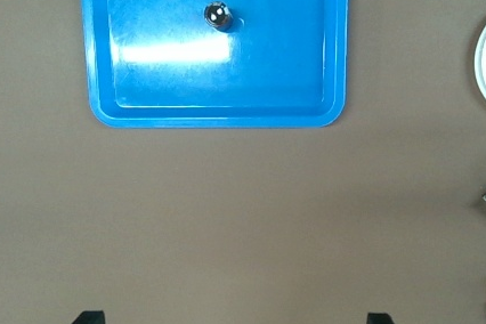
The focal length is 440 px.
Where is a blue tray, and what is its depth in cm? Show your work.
Position in the image: (164, 69)
Edge pixels: (83, 16), (346, 16)
Span in the image = 346 - 83 = 263 px
Real span ~ 32.9 cm
Depth = focal length * real span / span in the image = 440 * 32.9 / 263 = 55.0 cm
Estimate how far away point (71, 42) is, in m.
0.589
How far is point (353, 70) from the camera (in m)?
0.582
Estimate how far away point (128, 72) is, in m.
0.593
